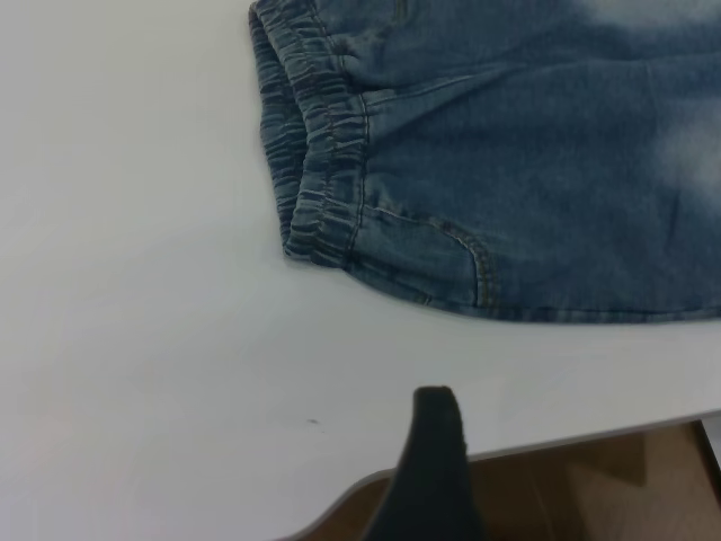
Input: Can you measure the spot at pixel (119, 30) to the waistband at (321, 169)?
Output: 19.0 centimeters
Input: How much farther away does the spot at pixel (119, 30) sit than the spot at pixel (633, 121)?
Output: 6.9 centimeters
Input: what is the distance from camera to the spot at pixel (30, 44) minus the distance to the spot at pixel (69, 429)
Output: 10.0 centimeters
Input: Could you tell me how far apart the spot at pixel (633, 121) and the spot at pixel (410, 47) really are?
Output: 14.5 centimeters
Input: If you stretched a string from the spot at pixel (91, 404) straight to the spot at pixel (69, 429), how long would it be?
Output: 1.7 centimeters
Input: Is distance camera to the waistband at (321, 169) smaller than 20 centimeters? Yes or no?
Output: no
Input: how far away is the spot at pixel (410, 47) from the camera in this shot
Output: 44.5 centimeters
